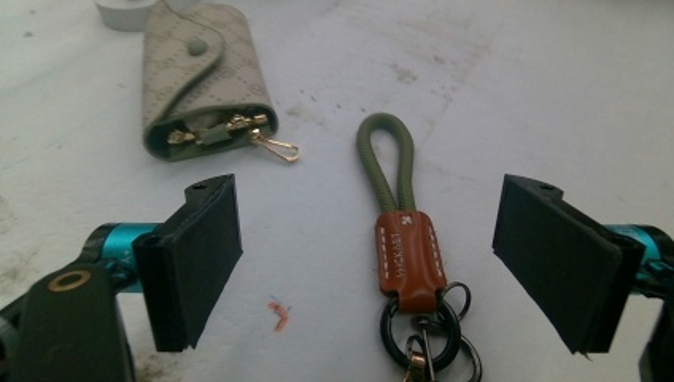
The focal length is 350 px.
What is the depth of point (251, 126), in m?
0.17
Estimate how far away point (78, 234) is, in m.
0.14
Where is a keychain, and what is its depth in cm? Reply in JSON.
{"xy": [412, 280], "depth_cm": 12.4}
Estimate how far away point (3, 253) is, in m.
0.14
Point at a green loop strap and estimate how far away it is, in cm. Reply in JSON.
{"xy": [387, 123], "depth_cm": 18.5}
